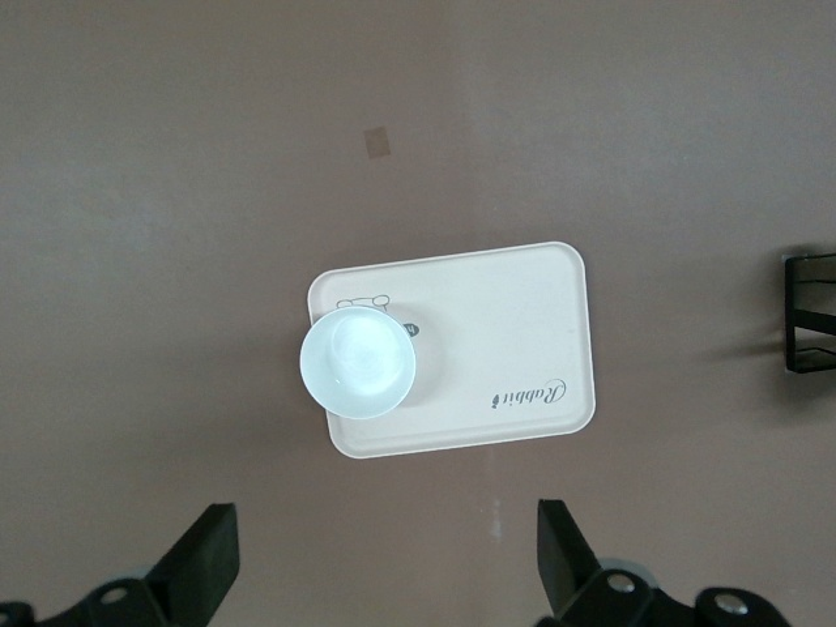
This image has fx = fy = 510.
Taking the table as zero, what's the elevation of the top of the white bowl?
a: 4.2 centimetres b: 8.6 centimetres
a

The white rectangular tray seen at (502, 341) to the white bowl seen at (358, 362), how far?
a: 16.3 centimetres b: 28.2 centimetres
a

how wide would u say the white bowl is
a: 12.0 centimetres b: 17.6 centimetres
a

